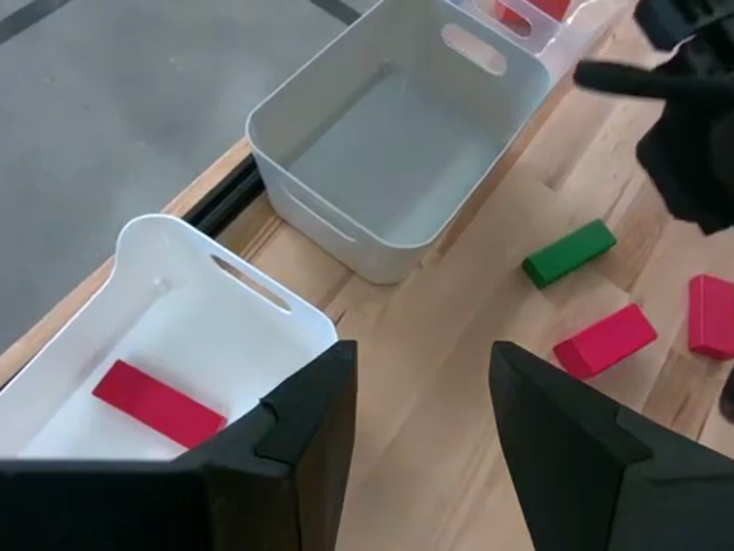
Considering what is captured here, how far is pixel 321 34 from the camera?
158.1 cm

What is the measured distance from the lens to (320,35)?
1.578 meters

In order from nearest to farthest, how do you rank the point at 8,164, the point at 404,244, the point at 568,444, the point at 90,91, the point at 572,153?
the point at 568,444 < the point at 404,244 < the point at 572,153 < the point at 8,164 < the point at 90,91

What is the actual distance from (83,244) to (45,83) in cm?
53.6

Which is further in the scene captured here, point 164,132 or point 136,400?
point 164,132

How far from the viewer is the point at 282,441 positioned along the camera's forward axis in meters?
0.063

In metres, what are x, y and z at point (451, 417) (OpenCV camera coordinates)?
(0.056, 0.093, 0.321)

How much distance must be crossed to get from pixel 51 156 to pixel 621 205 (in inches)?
56.32

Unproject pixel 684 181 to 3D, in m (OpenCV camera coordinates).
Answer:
(0.138, -0.041, 0.208)

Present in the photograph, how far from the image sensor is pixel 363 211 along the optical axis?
0.377m

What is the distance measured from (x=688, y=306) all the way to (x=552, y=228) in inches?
4.76

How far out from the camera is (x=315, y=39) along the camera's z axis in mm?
1573

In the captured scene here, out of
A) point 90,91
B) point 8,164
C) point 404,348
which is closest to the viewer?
point 404,348

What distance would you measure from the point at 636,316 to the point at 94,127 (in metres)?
1.472

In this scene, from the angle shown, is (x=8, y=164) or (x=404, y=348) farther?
(x=8, y=164)

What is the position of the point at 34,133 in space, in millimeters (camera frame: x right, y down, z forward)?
(-896, -381, 1365)

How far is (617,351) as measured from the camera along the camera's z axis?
0.325 metres

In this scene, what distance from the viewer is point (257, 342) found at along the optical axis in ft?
1.085

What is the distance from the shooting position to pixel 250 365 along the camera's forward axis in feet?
1.066

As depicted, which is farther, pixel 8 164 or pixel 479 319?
pixel 8 164

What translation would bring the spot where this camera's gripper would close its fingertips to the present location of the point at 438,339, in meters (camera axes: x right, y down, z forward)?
(0.035, 0.024, 0.232)

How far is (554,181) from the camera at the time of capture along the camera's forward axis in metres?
0.410

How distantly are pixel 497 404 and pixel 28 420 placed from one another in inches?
11.37

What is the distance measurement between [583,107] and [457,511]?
0.363 metres

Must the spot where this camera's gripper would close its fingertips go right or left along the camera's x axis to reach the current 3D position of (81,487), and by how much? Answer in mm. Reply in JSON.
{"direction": "left", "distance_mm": 34}

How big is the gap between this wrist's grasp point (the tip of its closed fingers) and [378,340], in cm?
23.1

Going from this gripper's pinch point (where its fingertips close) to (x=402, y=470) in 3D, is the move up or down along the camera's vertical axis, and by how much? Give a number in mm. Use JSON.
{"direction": "down", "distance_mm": 101}
